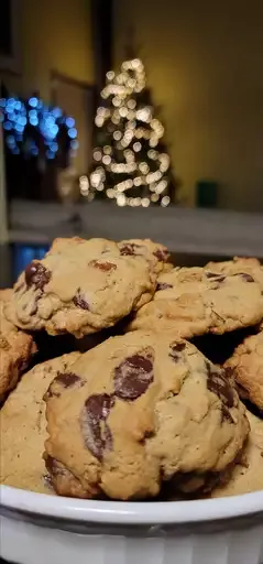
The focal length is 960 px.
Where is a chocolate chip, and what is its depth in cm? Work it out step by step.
Location: (97, 424)
Edges: (97, 394), (98, 459)
Size in the image = √((98 - 97)² + (459 - 394)²) = 65 px
True size ≈ 2.4 cm
Distance from the camera = focal length × true size / size in the image = 960 × 2.4 / 65 = 35.4 cm
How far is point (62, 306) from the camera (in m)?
0.409
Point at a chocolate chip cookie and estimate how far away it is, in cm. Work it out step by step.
Location: (141, 420)
Edges: (46, 442), (238, 398)
Size in the image = √((238 - 46)² + (442 - 398)²) = 197 px
True size ≈ 7.2 cm
Distance from the camera = focal length × true size / size in the image = 960 × 7.2 / 197 = 35.1 cm
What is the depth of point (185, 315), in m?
0.398
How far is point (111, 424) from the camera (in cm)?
34.7
